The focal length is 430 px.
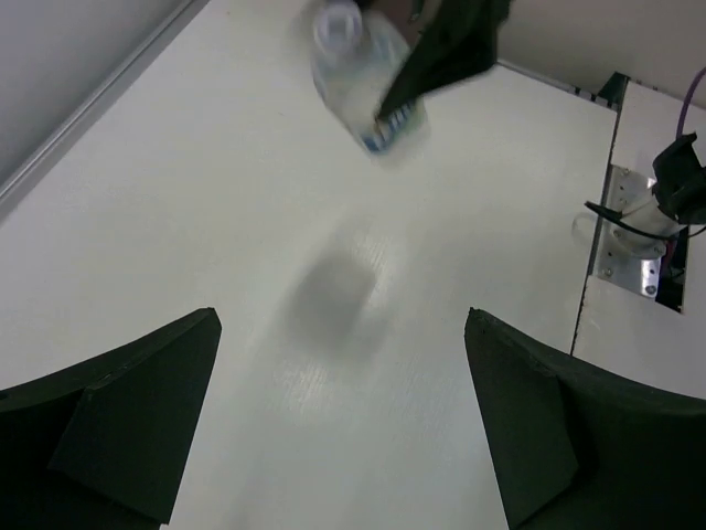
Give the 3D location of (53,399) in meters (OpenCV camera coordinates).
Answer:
(-0.052, 0.023, 0.073)

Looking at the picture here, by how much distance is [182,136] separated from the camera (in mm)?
598

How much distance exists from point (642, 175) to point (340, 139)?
0.46 m

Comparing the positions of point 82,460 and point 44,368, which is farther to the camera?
point 44,368

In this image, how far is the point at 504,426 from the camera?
0.363 feet

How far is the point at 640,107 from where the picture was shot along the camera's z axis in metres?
0.71

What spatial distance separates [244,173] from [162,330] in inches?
19.50

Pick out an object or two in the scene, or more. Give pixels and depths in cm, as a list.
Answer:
- held bottle (364, 83): 26.5 cm

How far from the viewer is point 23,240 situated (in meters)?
0.52

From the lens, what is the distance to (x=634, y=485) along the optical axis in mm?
61

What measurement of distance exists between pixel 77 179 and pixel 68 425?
1.937ft

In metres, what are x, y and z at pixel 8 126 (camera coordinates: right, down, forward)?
(-0.446, -0.178, 0.547)

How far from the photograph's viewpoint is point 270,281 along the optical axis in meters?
0.53

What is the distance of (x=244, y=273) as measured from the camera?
52.7cm

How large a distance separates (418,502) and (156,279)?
38.5cm

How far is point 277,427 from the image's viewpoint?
0.46m

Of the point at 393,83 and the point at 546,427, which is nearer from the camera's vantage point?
the point at 546,427

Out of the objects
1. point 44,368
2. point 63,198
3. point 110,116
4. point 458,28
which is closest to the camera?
point 458,28
